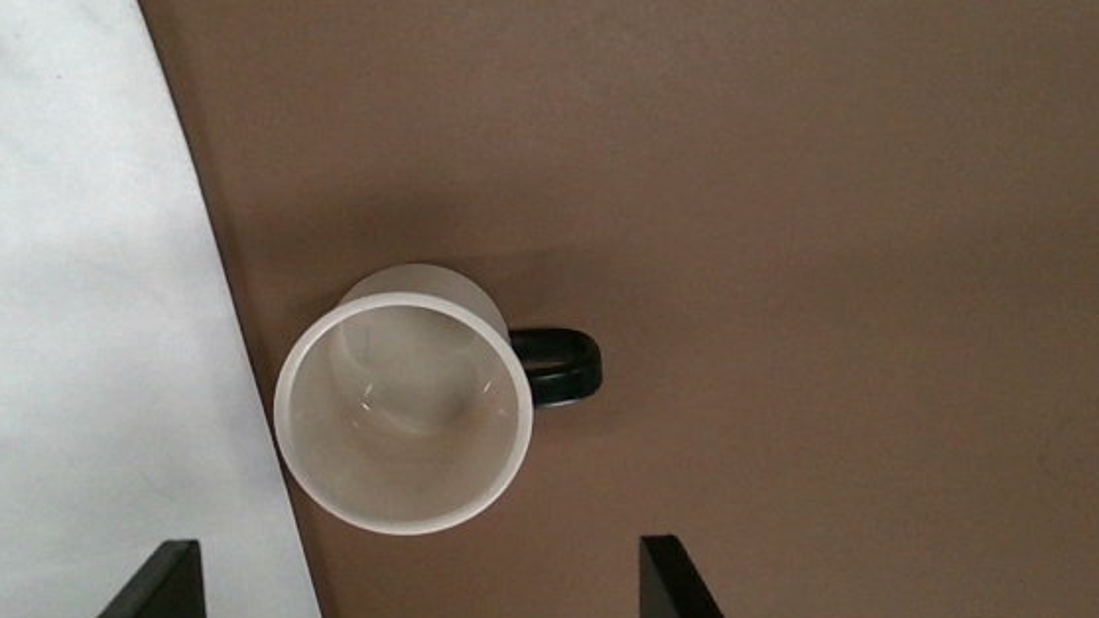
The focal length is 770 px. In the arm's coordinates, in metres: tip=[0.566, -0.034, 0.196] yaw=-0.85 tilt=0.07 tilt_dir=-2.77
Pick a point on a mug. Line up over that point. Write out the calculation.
Mug: pixel (410, 394)
Going straight down, the gripper lands at: (455, 320)
Gap right in the image ≈ -0.023 m
Gap up in the image ≈ -0.037 m
Image right, in the arm's axes = (cos(yaw), sin(yaw)) = (cos(-0.85), sin(-0.85)) = (0.660, -0.751)
Image up, in the arm's axes = (-sin(yaw), cos(yaw)) = (0.751, 0.660)
Move = gap right × image right + gap up × image up = -0.023 × (0.660, -0.751) + (-0.037) × (0.751, 0.660) = (-0.043, -0.007) m
New position = tip + move = (0.566, -0.034) + (-0.043, -0.007) = (0.523, -0.041) m
Distance to move = √((-0.043)² + (-0.007)²) = 0.044 m
Lined up already (within 0.02 m)? 0.044 ≥ 0.02, so no
